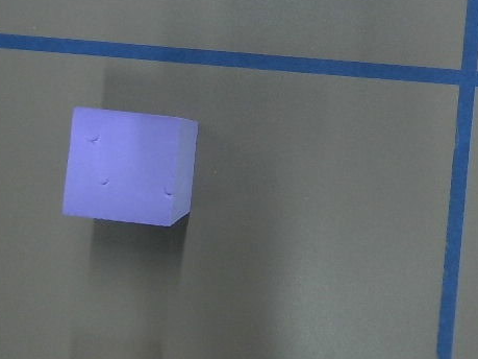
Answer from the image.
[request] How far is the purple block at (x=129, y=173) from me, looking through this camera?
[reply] I'd estimate 0.264 m.
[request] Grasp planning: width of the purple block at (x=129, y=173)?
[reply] My estimate is 0.074 m.
